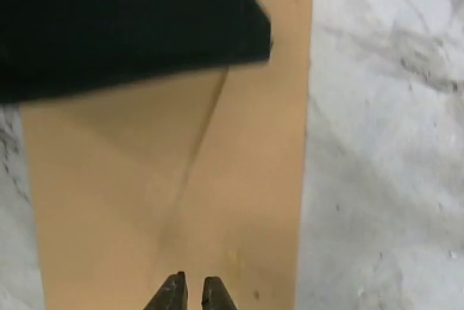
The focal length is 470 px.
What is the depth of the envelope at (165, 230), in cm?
19.6
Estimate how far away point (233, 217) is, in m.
0.183
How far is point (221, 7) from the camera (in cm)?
11.2
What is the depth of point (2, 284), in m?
0.212
